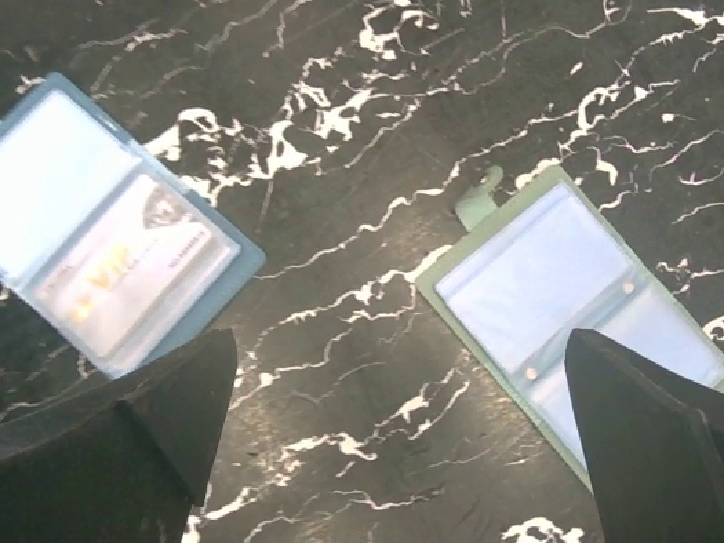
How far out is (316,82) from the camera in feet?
1.12

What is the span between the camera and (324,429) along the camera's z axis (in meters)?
0.32

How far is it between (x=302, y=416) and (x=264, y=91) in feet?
0.60

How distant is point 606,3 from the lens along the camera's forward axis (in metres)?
0.34

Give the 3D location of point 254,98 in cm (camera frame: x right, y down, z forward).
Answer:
(-6.0, -9.8, 34.1)

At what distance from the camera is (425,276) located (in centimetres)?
32.3

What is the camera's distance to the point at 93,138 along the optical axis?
0.33 metres

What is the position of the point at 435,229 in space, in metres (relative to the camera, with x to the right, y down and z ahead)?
(0.041, -0.023, 0.328)

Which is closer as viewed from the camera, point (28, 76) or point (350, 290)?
point (350, 290)

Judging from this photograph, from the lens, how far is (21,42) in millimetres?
352

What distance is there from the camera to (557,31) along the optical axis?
1.102 feet

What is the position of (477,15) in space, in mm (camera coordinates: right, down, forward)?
(67, -148, 339)

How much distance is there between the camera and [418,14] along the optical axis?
341mm

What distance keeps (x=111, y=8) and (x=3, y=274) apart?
0.16 metres

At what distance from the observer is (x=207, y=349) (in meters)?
0.13

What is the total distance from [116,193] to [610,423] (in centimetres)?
28.8

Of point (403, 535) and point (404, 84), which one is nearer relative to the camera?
point (403, 535)

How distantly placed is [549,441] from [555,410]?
0.055 feet

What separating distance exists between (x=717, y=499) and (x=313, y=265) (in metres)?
0.27

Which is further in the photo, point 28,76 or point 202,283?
point 28,76

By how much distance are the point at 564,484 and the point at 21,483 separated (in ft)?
0.97
